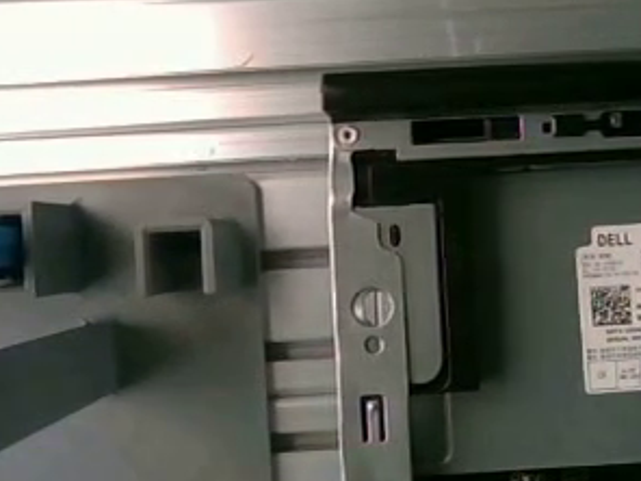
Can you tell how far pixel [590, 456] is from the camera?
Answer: The scene depth at pixel [590, 456] is 8.4 in.
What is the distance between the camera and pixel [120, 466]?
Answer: The z-distance from the camera to pixel [120, 466] is 15.1 in.
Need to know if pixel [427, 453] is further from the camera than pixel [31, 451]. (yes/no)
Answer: No
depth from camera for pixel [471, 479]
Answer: Pixel [471, 479] lies at roughly 8.7 in from the camera.
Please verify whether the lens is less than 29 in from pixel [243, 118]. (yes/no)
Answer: Yes
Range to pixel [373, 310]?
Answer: From the lens, pixel [373, 310] is about 8.1 in away.
